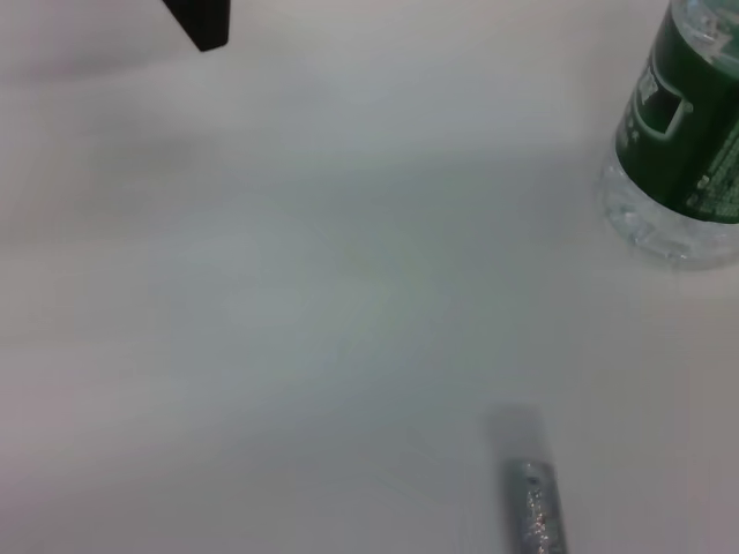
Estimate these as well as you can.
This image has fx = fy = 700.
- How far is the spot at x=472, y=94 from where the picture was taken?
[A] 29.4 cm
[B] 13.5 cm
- A
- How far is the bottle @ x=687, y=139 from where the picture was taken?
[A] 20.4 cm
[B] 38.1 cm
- A
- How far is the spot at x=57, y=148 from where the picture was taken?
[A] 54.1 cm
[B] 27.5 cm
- B
